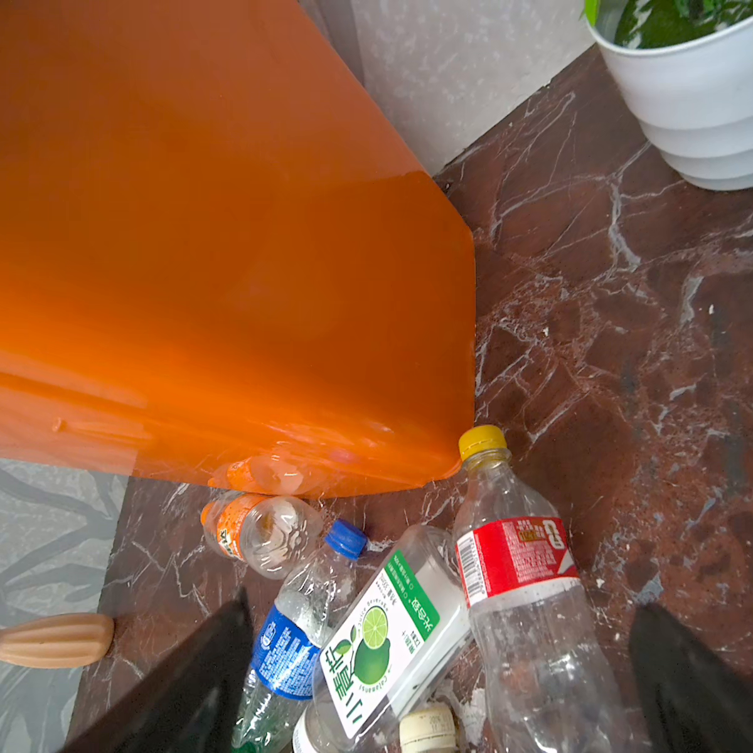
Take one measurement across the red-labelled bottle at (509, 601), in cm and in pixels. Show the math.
True size: about 5.7 cm
Edge pixels: (469, 614), (578, 580)
Apparent size = sqrt((578 - 469)^2 + (614 - 580)^2) = 114 px
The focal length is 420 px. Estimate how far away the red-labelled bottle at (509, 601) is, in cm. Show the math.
Distance from the camera = focal length * true size / apparent size = 420 * 5.7 / 114 = 21.0 cm
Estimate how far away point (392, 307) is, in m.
0.265
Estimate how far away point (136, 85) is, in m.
0.155
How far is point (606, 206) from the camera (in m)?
0.313
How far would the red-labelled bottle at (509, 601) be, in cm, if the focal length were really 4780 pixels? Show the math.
Distance from the camera = focal length * true size / apparent size = 4780 * 5.7 / 114 = 239.0 cm
